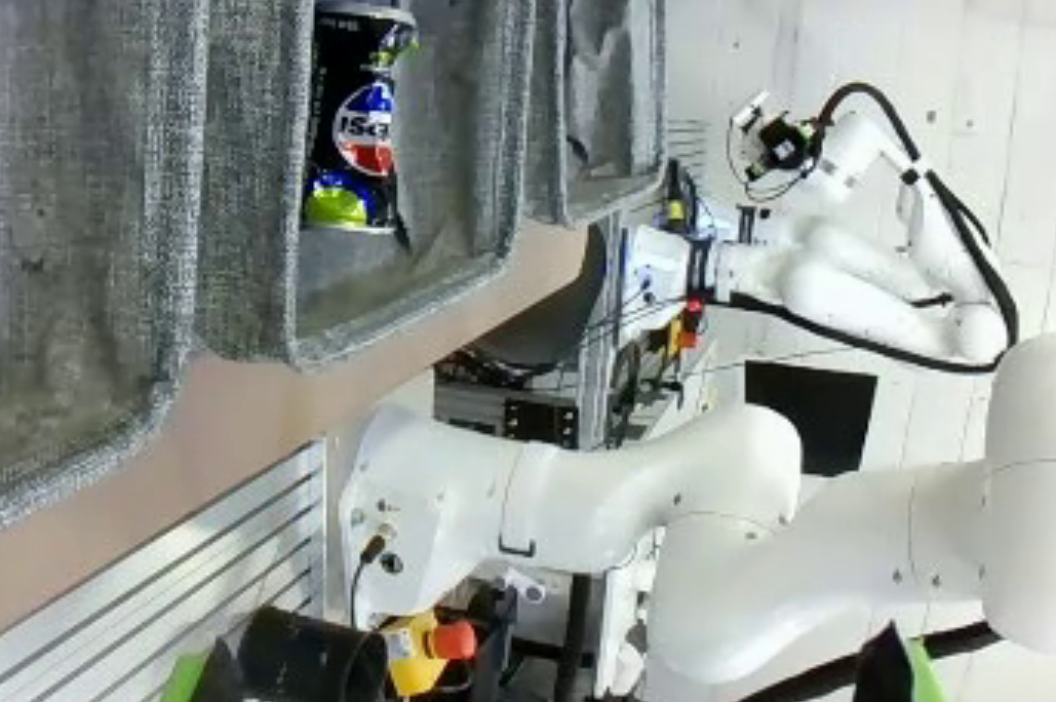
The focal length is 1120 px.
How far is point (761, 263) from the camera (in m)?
2.154
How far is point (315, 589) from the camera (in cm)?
98.6
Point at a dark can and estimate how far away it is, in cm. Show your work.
Location: (361, 38)
Opposite edges: (351, 228), (366, 4)
Apparent span = sqrt((366 - 351)**2 + (228 - 4)**2) = 225 px
Physical span ~ 10.9 cm
Depth = focal length * physical span / apparent span = 1120 * 10.9 / 225 = 54.3 cm
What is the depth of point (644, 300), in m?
2.116
